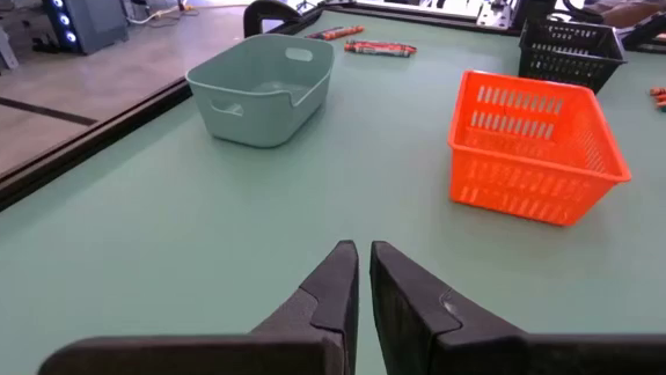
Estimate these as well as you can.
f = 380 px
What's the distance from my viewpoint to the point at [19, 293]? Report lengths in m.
0.239 meters
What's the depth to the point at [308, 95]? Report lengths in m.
0.374 meters
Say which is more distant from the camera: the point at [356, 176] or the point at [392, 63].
The point at [392, 63]
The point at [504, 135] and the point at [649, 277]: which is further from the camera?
The point at [504, 135]
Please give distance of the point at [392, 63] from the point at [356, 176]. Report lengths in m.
0.292 meters
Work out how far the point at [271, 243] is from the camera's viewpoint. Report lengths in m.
0.287 meters
